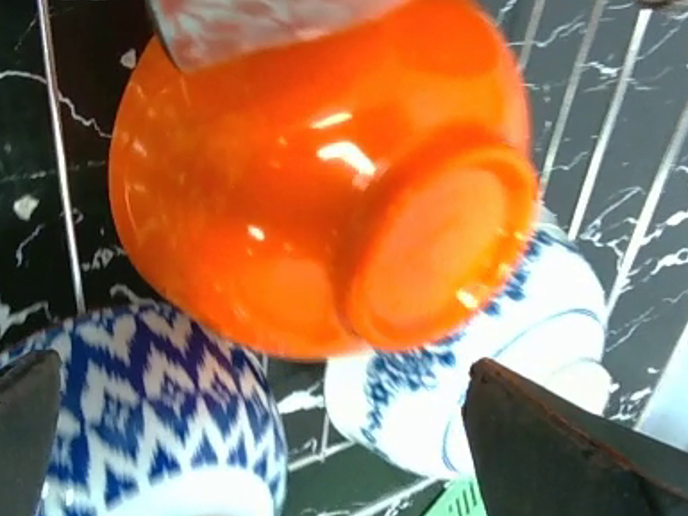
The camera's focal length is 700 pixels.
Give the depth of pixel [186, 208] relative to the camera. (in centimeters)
14.6 centimeters from the camera.

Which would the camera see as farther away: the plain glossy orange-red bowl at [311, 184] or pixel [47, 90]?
Pixel [47, 90] is deeper.

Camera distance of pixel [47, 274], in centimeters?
19.8 centimeters from the camera.

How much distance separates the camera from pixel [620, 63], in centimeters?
Approximately 31.3 centimeters.

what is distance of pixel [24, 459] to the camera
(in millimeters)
It's 120 millimeters away.

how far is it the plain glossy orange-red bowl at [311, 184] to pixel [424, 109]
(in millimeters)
Estimated: 27 millimeters.

